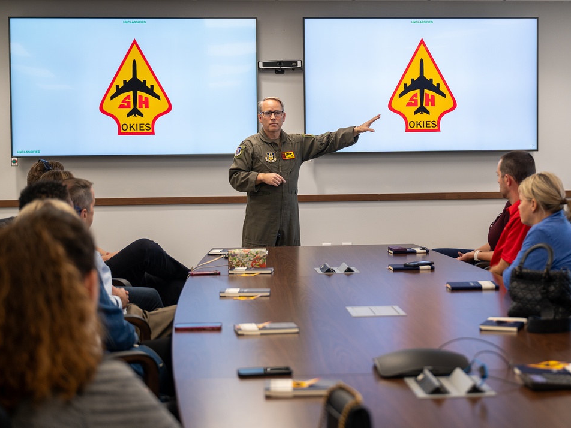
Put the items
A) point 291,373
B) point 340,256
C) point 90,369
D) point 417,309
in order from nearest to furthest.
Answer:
point 90,369 → point 291,373 → point 417,309 → point 340,256

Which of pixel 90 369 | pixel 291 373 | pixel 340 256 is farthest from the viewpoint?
pixel 340 256

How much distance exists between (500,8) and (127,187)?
4080 mm

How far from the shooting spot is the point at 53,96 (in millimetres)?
5464

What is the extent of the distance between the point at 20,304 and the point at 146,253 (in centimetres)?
296

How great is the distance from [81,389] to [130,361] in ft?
3.15

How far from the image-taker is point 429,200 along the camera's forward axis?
5858 millimetres

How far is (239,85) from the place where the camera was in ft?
18.3

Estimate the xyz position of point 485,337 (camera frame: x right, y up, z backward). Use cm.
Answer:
(62, -39, -182)

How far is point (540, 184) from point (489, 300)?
2.23ft

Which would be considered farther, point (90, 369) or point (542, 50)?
point (542, 50)

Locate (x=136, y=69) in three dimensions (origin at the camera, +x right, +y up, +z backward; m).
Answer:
(-1.41, 1.37, -5.52)

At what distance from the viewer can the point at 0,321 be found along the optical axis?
969 mm

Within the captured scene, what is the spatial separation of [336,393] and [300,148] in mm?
3742

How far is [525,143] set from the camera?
18.9 feet

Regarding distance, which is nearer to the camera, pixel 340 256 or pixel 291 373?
pixel 291 373

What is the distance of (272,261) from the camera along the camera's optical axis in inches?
137

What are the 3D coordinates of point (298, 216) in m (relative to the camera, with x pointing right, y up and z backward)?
(0.11, -0.02, -4.76)

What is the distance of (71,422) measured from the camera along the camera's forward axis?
991 mm

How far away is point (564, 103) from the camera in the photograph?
590cm

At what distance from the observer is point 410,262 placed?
3292 millimetres

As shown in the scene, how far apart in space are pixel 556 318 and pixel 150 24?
4.71 m

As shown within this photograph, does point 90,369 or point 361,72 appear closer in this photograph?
point 90,369
